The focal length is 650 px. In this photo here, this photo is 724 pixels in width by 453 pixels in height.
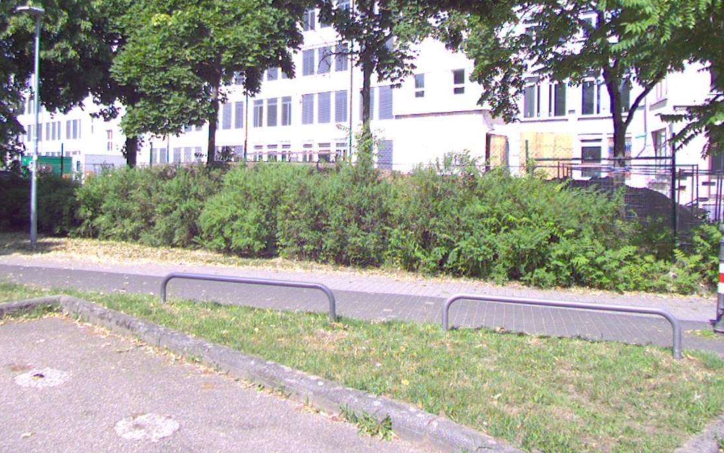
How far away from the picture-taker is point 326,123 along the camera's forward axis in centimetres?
5567

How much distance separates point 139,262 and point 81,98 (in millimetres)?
7843

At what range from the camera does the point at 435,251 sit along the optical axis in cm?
1048

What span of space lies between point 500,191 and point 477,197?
732mm

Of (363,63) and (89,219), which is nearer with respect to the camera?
(363,63)

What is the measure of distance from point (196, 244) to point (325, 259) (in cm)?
268

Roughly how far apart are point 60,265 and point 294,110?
49111mm

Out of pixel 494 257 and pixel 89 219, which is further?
pixel 89 219

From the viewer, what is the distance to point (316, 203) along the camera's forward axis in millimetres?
10991

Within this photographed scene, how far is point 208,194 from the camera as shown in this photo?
12615 mm

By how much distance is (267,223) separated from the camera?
11.5 m

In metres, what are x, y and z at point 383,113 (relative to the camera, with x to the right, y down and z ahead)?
(1.65, -8.65, 52.05)

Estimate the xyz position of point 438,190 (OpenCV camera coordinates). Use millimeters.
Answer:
(1201, -568, 10709)

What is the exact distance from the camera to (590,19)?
11.3m

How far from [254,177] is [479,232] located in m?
4.01

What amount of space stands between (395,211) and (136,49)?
6.25m

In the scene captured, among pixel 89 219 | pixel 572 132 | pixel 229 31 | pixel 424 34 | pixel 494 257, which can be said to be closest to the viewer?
pixel 494 257

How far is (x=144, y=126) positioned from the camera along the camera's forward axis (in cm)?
1232

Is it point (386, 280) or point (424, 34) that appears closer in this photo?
point (386, 280)

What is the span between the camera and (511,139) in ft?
150

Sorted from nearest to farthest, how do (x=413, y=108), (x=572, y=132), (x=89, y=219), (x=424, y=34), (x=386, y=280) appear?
(x=386, y=280), (x=424, y=34), (x=89, y=219), (x=572, y=132), (x=413, y=108)

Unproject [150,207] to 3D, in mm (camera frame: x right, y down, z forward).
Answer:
(-4332, -356, 12944)

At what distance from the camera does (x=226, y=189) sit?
13.0 meters
